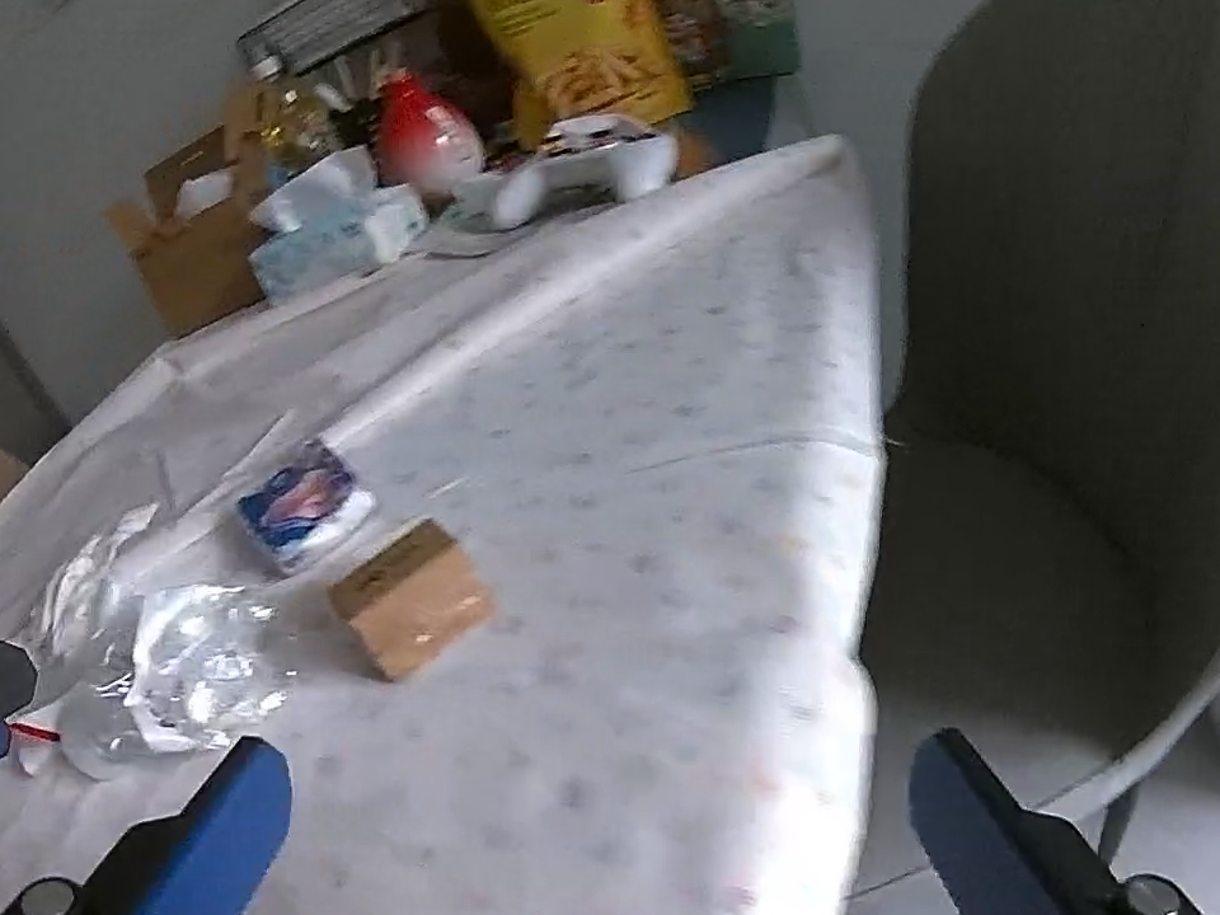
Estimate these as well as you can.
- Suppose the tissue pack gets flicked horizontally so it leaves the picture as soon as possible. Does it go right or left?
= left
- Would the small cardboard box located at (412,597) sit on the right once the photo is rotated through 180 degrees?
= yes
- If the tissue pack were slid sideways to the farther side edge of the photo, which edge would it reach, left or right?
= right
